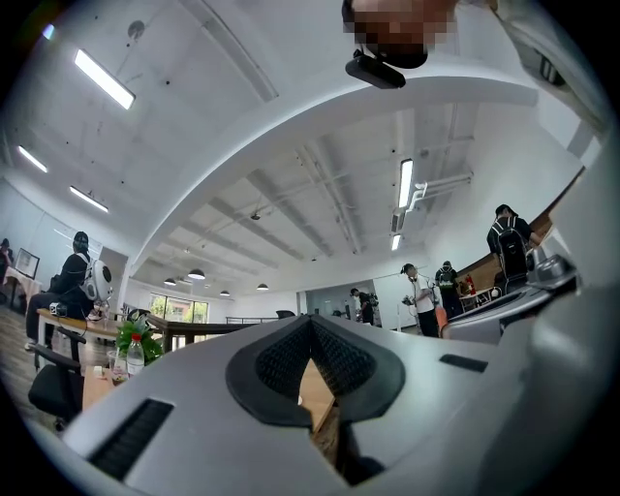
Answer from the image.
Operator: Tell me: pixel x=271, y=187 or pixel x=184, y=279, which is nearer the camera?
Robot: Pixel x=271, y=187
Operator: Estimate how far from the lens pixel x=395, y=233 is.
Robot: Roughly 402 centimeters
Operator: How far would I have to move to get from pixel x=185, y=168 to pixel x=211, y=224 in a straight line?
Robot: Roughly 204 centimeters
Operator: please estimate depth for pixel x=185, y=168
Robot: Roughly 220 centimeters
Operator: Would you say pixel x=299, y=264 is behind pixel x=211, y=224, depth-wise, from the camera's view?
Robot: Yes
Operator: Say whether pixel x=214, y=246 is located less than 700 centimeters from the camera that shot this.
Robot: Yes
